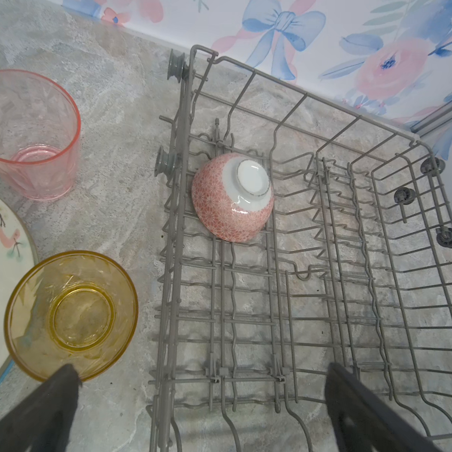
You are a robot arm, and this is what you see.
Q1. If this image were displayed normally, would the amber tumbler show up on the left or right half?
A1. Left

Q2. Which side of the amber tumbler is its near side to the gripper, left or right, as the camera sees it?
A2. Right

